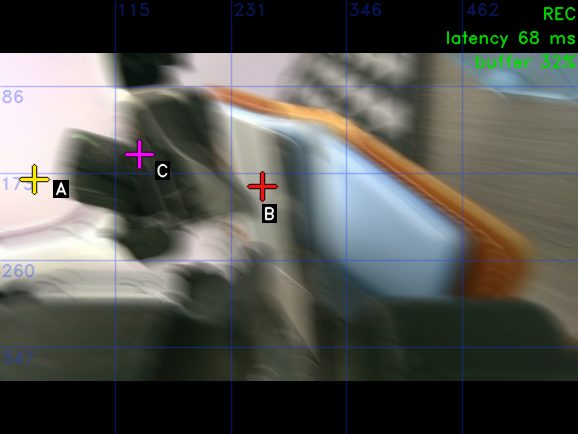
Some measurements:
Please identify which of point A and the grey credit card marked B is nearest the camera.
grey credit card marked B
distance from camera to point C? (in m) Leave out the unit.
0.227
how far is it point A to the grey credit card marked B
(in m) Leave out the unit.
0.691
